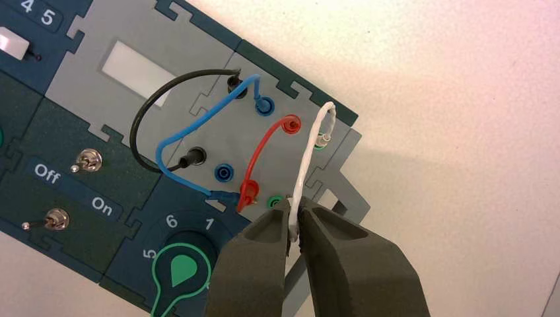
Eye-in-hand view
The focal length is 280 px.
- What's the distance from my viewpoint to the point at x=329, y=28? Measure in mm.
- 278 mm.
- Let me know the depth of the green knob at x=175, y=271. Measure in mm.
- 196 mm.
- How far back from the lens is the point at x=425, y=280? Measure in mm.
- 317 mm.
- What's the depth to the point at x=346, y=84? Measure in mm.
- 286 mm.
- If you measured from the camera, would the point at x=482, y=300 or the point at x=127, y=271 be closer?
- The point at x=127, y=271.
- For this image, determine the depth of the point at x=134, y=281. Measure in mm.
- 219 mm.
